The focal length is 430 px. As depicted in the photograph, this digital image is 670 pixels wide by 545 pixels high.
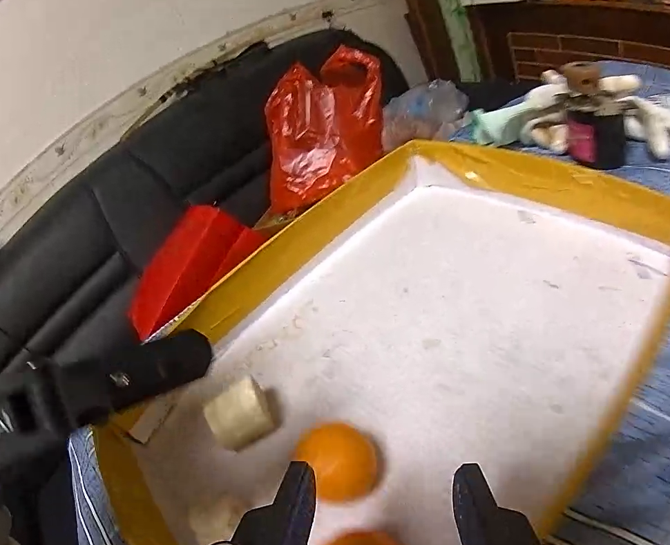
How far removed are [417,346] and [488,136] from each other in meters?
0.234

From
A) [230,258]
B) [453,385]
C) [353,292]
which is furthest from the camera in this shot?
[230,258]

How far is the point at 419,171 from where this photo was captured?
34.1 cm

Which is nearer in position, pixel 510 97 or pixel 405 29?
pixel 510 97

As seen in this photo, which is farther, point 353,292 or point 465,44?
point 465,44

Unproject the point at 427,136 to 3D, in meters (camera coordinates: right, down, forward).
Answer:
(0.218, -0.345, 1.003)

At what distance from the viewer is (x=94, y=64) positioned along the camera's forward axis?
3.302ft

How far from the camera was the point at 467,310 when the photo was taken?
0.230 metres

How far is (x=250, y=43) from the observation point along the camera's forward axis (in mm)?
1267

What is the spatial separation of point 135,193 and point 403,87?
3.100ft

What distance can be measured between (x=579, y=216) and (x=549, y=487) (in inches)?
7.28

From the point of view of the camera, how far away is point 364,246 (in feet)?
1.025

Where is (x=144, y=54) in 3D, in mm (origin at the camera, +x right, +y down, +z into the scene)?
(-589, -695, 1089)

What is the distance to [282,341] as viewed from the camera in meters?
0.266

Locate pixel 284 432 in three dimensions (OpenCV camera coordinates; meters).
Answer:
(-0.028, 0.083, 0.210)

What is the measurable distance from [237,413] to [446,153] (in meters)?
0.241

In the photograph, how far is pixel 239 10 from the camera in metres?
1.222

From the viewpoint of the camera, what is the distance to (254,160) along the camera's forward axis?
1.125 m

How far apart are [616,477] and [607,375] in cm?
5.2

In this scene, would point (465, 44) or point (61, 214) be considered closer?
point (61, 214)

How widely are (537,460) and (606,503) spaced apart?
36mm

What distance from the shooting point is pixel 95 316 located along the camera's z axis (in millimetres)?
920

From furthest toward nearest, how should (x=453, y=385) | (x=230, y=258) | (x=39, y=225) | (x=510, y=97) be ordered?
(x=510, y=97) > (x=39, y=225) > (x=230, y=258) > (x=453, y=385)
